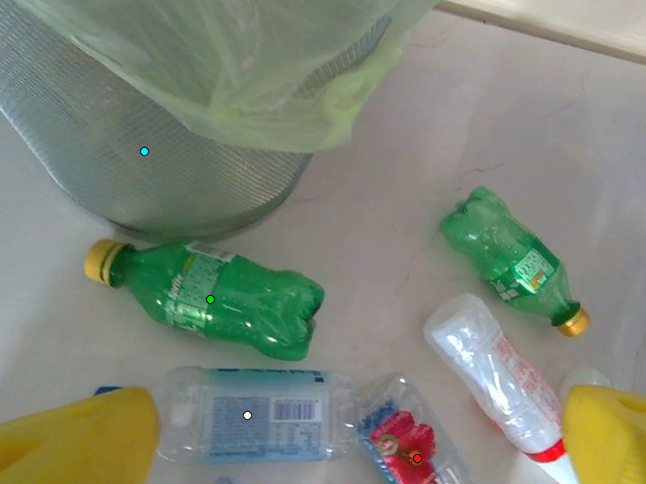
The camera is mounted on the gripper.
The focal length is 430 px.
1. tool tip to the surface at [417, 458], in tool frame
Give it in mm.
That's 41 mm right, 178 mm down and 128 mm forward.
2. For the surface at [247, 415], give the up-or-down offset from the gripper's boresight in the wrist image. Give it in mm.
That's 131 mm down, gripper frame.
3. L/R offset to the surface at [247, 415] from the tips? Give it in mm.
65 mm left to line up with the surface at [247, 415].
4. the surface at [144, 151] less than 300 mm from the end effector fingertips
yes
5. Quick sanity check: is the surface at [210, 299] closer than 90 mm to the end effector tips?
no
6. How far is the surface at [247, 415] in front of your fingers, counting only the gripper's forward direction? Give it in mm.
About 120 mm along the axis.
